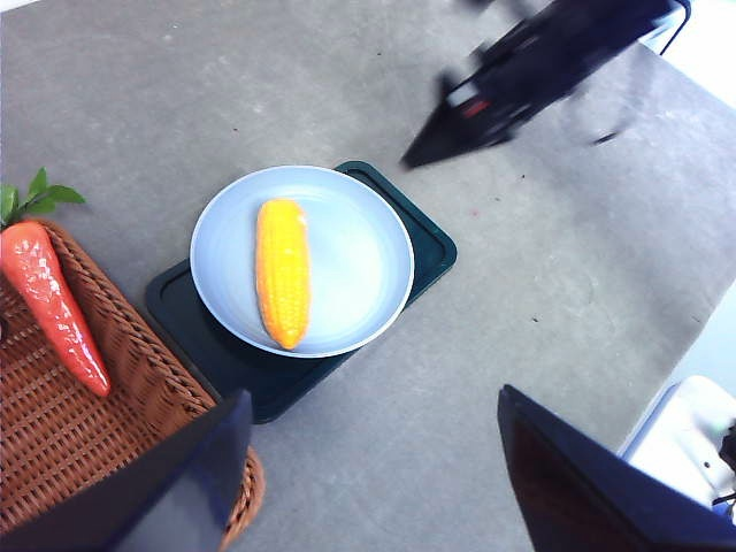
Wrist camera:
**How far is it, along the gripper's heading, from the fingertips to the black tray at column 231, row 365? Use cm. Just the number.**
28.0

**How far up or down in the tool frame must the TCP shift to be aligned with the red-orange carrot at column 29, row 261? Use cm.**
down by 5.0

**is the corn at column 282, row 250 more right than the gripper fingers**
no

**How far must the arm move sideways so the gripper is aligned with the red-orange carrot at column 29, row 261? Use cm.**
left by 24.9

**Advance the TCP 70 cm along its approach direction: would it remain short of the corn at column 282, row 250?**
no

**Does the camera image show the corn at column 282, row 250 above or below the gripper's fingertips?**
above

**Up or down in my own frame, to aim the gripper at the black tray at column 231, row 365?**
down

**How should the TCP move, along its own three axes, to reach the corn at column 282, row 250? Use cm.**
left by 8.3, then down by 6.6, then forward by 32.9

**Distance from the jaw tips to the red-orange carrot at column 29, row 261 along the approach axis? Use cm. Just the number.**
25.0

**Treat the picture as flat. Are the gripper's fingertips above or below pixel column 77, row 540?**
above

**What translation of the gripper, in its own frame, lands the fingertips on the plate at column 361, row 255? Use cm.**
left by 1.6, then down by 9.0, then forward by 38.4

